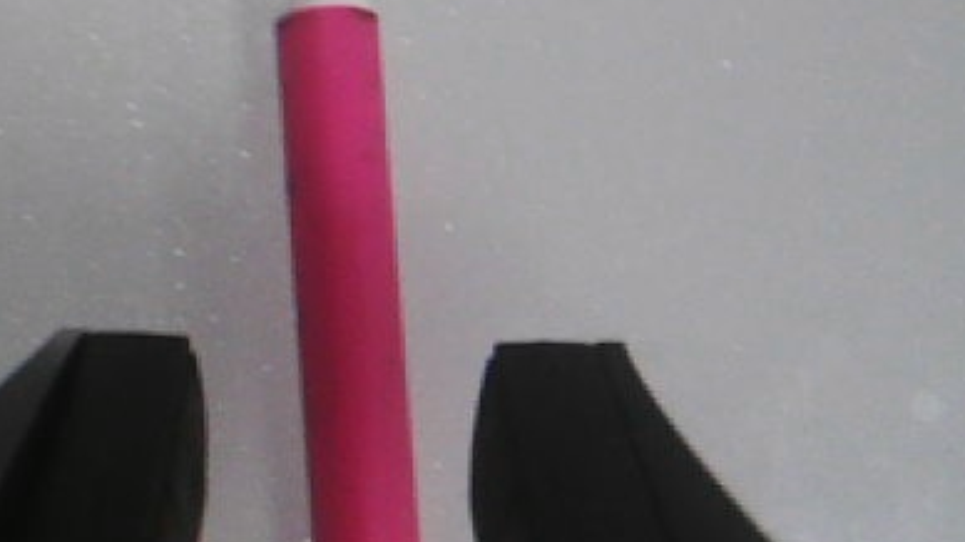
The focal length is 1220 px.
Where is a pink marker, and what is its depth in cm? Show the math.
Pixel: (332, 80)
Edges: (302, 353), (403, 346)
Size in the image = √((403 - 302)² + (353 - 346)²) = 101 px
Real size ≈ 1.4 cm
Distance from the camera = focal length × real size / size in the image = 1220 × 1.4 / 101 = 16.9 cm
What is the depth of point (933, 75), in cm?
19.0
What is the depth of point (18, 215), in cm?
18.6
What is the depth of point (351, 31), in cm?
17.2
